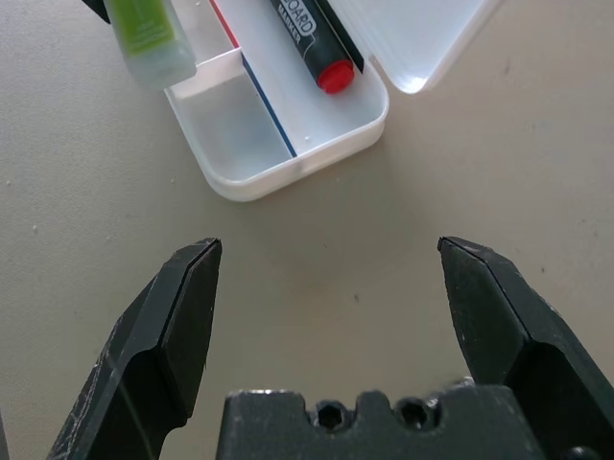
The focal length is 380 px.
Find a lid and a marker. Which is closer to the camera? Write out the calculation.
Lid: at (416, 37), depth: about 14.5 cm
Marker: at (327, 59), depth: about 16.8 cm
Compare the depths: 14.5 < 16.8
Answer: lid
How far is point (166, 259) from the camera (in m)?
0.164
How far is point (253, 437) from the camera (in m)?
0.055
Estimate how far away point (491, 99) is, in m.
0.181
